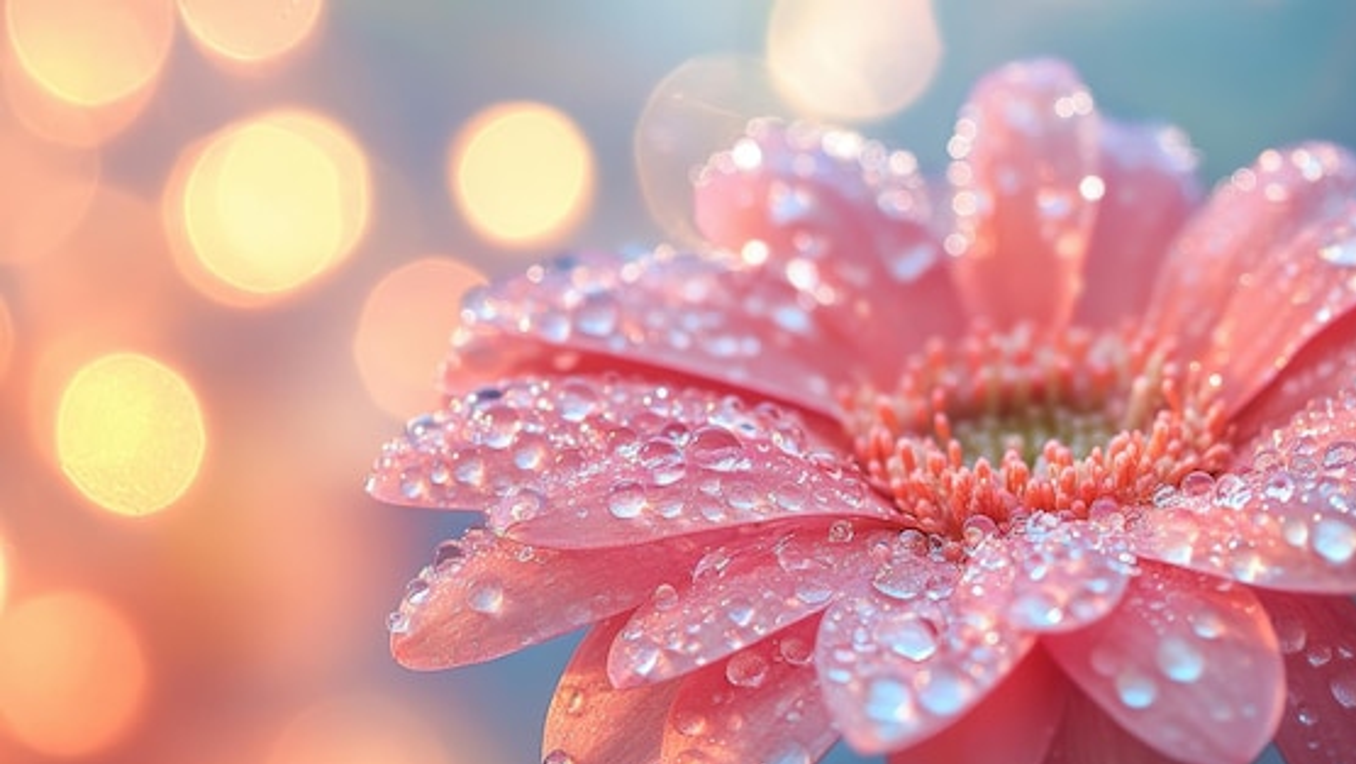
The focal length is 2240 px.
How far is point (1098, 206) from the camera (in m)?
0.18
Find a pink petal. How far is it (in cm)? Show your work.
Location: (620, 464)
Opposite edges: (386, 455), (893, 513)
Span in pixels = √((893 − 386)² + (513 − 455)²) = 510 px
True span ≈ 3.3 cm
Distance from the camera = focal length × true span / span in pixels = 2240 × 3.3 / 510 = 14.5 cm
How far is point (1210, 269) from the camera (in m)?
0.17
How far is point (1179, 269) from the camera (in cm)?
17.8
